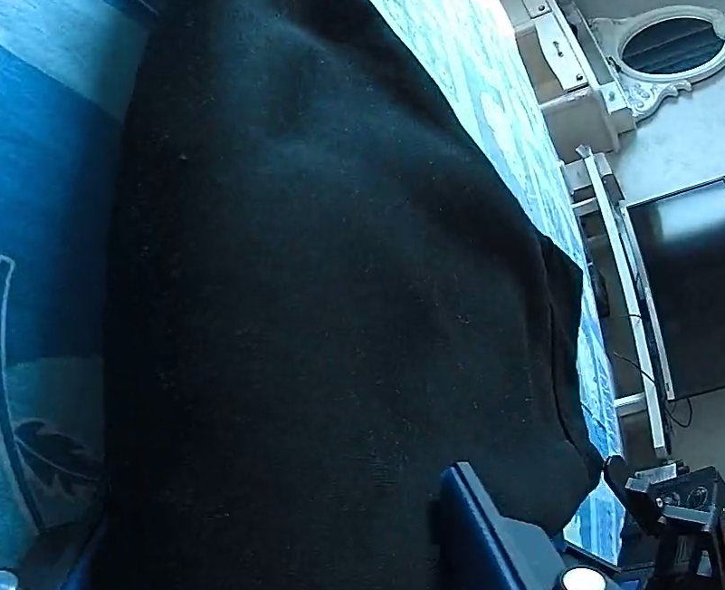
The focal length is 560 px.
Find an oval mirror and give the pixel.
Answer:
[672, 43]

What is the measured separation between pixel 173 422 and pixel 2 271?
4.8cm

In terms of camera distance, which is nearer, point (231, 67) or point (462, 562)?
point (462, 562)

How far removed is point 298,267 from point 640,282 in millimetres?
2200

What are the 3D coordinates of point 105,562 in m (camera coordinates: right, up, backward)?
(-0.045, -0.047, -0.083)

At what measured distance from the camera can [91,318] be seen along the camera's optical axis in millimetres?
112

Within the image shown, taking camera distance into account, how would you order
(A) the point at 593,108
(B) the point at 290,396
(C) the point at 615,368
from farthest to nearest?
(A) the point at 593,108
(C) the point at 615,368
(B) the point at 290,396

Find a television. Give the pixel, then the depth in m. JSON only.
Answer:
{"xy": [712, 292], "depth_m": 1.809}

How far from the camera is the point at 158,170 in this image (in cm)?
11.1

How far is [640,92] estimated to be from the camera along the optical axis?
2.526 metres

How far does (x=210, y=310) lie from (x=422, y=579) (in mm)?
72

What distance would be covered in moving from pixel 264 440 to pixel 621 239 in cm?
223.6

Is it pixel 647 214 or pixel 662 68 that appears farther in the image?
pixel 662 68

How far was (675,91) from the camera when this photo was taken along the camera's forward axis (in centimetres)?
243.9

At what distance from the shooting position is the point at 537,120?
1162 mm

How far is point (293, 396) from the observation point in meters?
0.109

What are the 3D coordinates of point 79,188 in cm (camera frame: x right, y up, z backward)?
(-6.6, 2.6, -11.8)

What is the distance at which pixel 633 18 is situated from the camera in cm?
272.3

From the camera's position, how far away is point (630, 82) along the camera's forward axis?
101.47 inches
